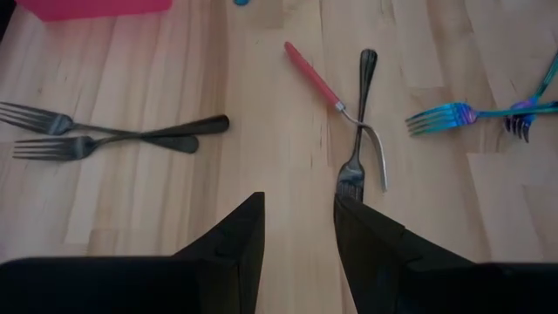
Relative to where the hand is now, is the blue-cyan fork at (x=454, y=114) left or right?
right
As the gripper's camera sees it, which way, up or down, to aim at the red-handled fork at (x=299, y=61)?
up
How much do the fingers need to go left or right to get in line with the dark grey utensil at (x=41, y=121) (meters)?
0.267 m to the left
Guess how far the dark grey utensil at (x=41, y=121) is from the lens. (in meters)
roughly 0.298 m
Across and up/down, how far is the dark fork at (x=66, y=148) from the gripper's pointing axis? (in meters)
0.233 m to the left / 0.033 m down
